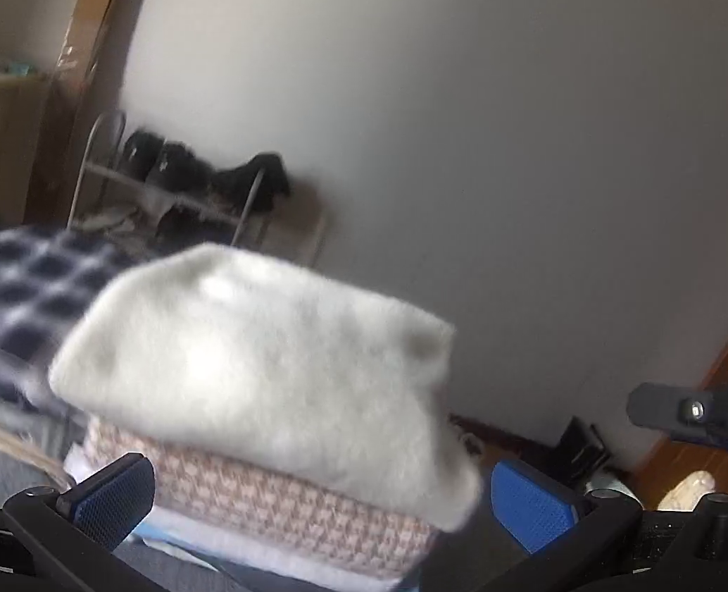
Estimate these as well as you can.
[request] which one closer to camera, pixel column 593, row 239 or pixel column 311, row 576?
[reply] Pixel column 311, row 576
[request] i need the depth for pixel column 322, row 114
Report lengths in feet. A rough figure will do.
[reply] Around 5 ft
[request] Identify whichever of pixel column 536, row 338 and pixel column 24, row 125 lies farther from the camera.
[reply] Pixel column 536, row 338
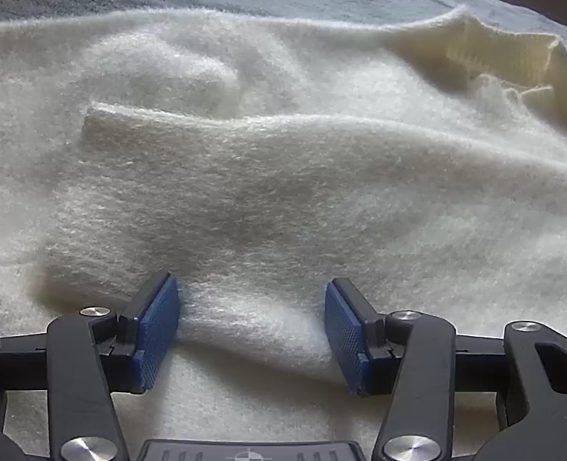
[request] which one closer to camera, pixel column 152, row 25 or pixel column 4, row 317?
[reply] Pixel column 4, row 317
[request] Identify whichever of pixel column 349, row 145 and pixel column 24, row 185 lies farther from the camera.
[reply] Pixel column 349, row 145
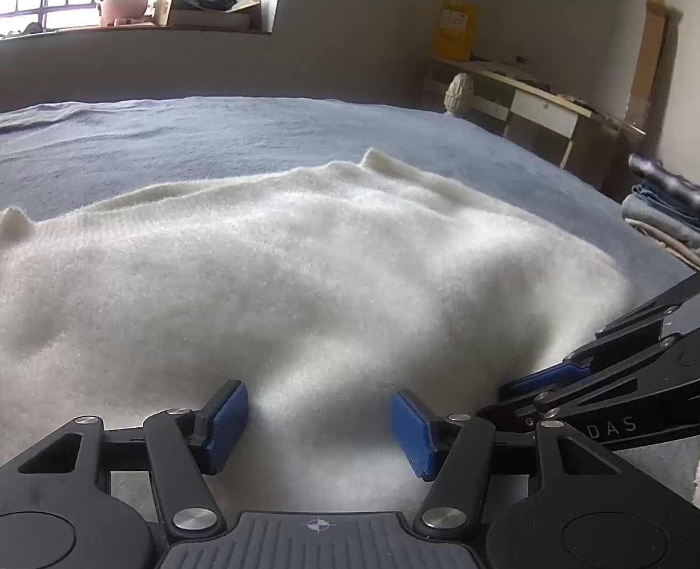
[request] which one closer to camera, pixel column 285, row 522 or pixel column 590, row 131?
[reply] Pixel column 285, row 522
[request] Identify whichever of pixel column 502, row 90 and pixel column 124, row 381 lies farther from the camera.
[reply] Pixel column 502, row 90
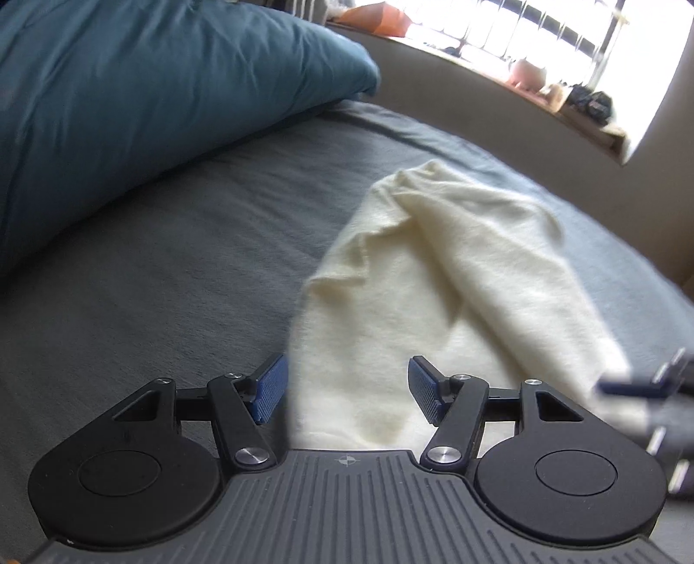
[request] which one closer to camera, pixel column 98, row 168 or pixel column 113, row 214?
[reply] Pixel column 98, row 168
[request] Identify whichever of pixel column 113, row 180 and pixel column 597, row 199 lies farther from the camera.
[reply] Pixel column 597, row 199
